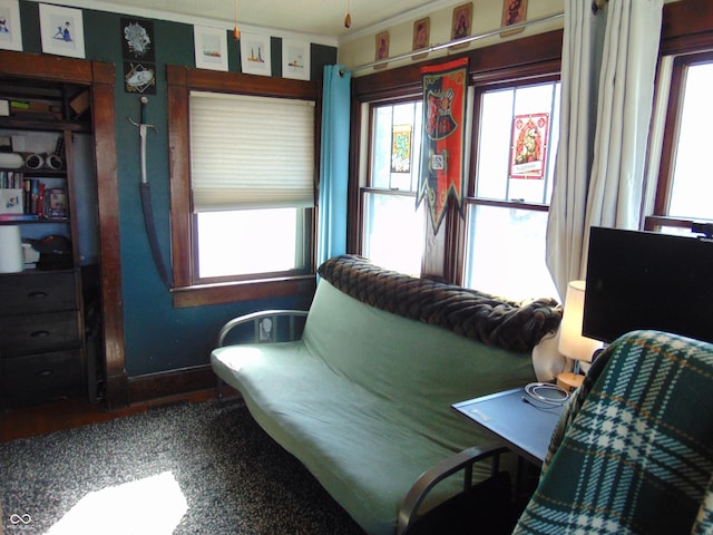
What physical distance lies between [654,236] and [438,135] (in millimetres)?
1466

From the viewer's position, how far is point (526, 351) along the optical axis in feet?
6.99

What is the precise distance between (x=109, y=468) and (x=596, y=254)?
2438 millimetres

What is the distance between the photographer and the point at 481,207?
278cm

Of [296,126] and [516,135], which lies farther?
[296,126]

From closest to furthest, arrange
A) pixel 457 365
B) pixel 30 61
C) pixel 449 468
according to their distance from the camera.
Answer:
pixel 449 468
pixel 457 365
pixel 30 61

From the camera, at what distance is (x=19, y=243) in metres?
3.01

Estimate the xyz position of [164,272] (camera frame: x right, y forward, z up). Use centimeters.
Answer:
(-122, 334, -3)

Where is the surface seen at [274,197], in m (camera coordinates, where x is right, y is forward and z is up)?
(-0.56, 3.62, 0.48)

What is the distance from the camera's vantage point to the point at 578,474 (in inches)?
24.6

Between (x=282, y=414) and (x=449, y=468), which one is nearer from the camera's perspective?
(x=449, y=468)

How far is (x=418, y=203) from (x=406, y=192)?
0.98ft

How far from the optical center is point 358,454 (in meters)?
2.07

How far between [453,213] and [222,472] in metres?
1.78

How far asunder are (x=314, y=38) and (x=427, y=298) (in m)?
2.04

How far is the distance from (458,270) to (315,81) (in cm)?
170

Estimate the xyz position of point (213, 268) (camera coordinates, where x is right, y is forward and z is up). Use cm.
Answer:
(-98, 358, 0)

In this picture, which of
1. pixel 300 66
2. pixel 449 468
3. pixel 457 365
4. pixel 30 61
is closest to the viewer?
pixel 449 468

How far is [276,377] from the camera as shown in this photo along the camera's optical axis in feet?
9.21

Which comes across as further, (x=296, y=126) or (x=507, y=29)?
(x=296, y=126)

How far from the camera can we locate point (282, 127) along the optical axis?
11.7 feet

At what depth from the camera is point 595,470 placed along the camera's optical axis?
0.62m

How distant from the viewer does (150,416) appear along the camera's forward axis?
3.16 meters
